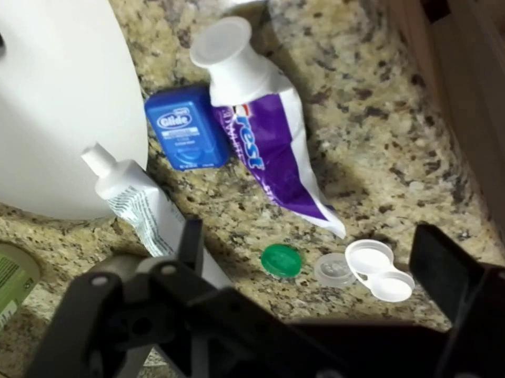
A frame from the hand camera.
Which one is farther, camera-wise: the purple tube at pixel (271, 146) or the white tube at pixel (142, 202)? The white tube is further.
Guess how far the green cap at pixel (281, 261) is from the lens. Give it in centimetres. Roughly 30.9 centimetres.
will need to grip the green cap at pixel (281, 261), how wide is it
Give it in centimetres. That'd be about 3.4 centimetres.
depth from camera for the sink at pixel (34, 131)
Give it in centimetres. 32.1 centimetres from the camera.
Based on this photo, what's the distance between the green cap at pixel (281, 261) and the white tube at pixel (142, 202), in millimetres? About 119 millimetres.
